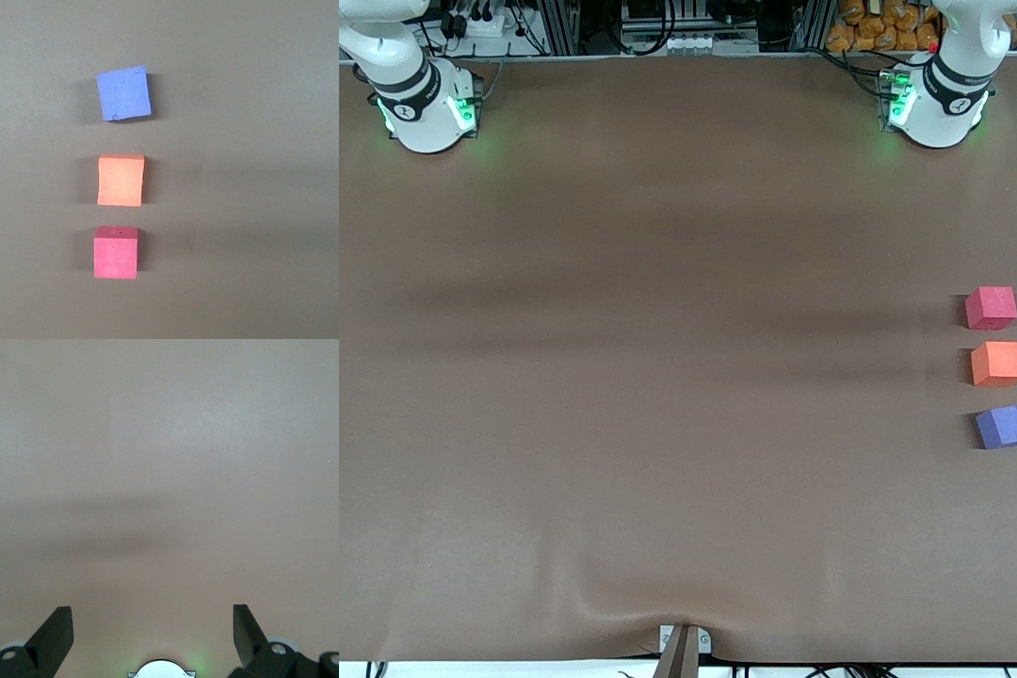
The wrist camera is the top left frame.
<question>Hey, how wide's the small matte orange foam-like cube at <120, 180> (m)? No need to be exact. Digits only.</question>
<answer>0.06</answer>
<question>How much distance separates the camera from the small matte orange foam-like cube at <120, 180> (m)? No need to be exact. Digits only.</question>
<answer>0.52</answer>
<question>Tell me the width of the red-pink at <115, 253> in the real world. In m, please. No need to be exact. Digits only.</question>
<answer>0.06</answer>
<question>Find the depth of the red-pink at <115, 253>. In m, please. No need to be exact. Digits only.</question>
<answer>0.54</answer>
